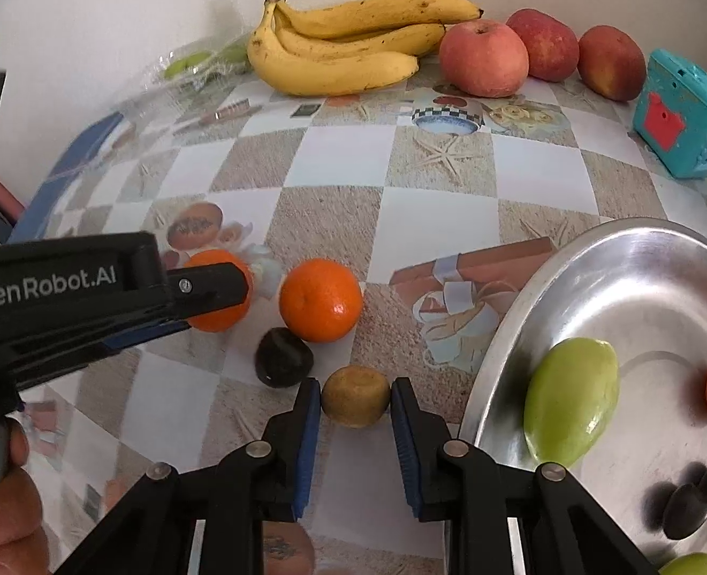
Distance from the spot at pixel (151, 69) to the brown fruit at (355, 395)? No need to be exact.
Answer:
52 cm
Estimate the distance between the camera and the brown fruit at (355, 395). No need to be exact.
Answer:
12 cm
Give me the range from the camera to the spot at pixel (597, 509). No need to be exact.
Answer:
5 cm
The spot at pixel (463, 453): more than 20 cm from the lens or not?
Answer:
no
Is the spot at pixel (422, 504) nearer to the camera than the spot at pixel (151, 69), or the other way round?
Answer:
the spot at pixel (422, 504)
